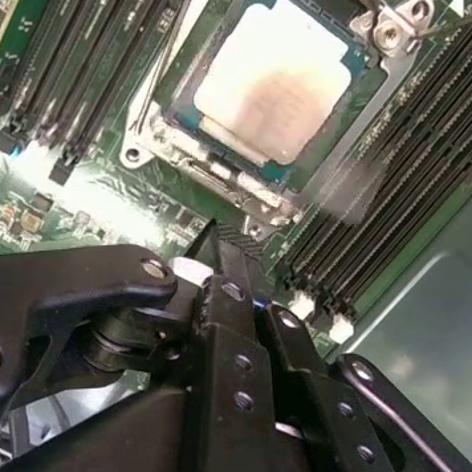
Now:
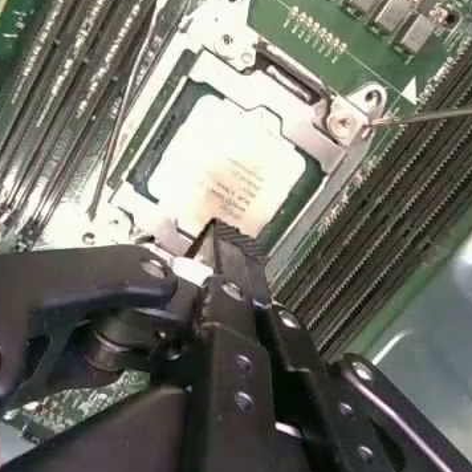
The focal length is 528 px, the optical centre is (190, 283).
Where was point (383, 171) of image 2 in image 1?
[427, 87]
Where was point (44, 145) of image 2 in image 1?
[92, 58]
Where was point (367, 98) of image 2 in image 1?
[415, 10]
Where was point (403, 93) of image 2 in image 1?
[451, 5]
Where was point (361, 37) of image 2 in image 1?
out of view
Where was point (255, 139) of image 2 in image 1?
[301, 51]
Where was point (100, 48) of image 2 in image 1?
out of view
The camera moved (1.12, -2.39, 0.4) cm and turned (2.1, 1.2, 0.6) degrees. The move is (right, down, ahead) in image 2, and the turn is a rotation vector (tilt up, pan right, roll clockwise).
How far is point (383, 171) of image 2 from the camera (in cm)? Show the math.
Same point in image 1: (427, 87)
Lens distortion: small
Without the rotation = (427, 87) rotated by (-2.1, -1.2, -0.6) degrees = (409, 108)
Disparity in y = 108 - 171 = -63 px
Pixels from centre = 108 - 283 = -175 px
Depth = (focal length * move down - pixels from centre * move ahead) / disparity = (528 * (-2.39) - (-175) * 0.4) / (-63) = (-1261.92 - (-70)) / (-63) = -1191.92 / (-63) = 18.9 cm
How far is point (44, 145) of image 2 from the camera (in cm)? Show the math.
Same point in image 1: (92, 58)
Lens distortion: small
Without the rotation = (92, 58) rotated by (-2.1, -1.2, -0.6) degrees = (80, 81)
Disparity in y = 81 - 145 = -64 px
Pixels from centre = 81 - 283 = -202 px
Depth = (focal length * move down - pixels from centre * move ahead) / disparity = (528 * (-2.39) - (-202) * 0.4) / (-64) = (-1261.92 - (-80.8)) / (-64) = -1181.12 / (-64) = 18.5 cm
